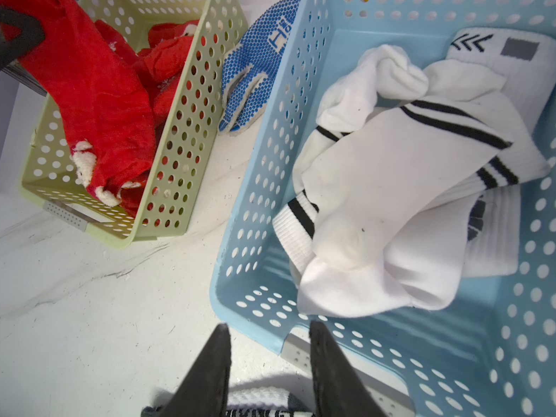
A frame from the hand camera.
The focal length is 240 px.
Were the white sock at x=385, y=75 and the blue dotted glove swapped, would the camera then see the white sock at x=385, y=75 to the left or right of the blue dotted glove? -> left
Which side of the frame, left or right, would you cut away to lose the white sock at x=385, y=75 while keeping the blue dotted glove? -> right
If a hook dragged the blue basket at x=512, y=352 horizontally until it reached the nearer side edge of the picture, would it move right or left? -> right
